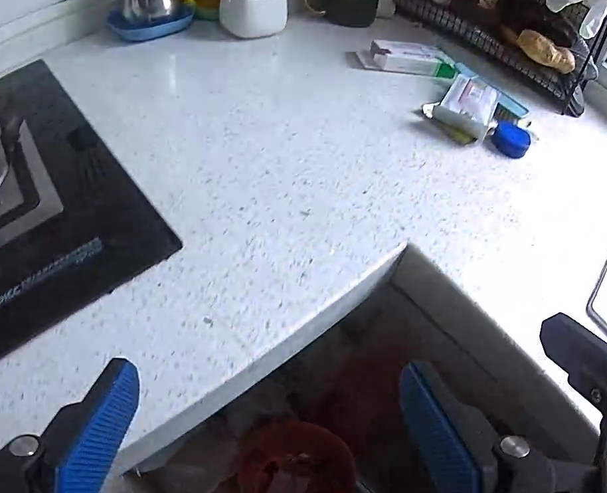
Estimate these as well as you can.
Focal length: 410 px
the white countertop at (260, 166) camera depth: 32.7 cm.
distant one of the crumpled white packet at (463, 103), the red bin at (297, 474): The red bin.
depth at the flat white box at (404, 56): 44.6 cm.
